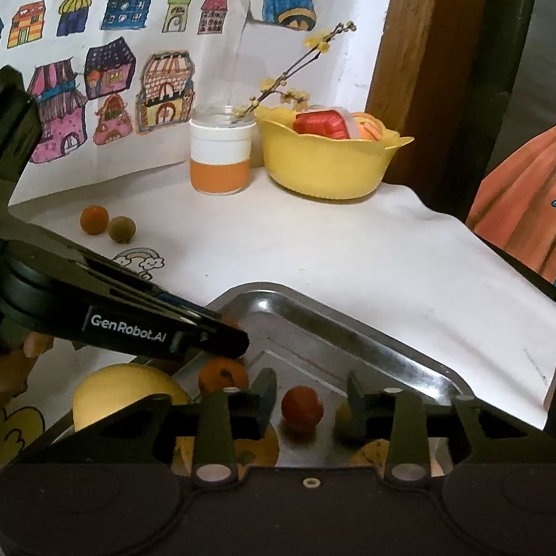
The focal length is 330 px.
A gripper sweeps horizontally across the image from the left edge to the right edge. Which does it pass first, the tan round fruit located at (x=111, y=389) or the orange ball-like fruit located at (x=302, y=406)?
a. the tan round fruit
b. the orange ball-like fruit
a.
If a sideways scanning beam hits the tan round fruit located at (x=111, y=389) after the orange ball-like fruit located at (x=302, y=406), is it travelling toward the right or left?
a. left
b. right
a.
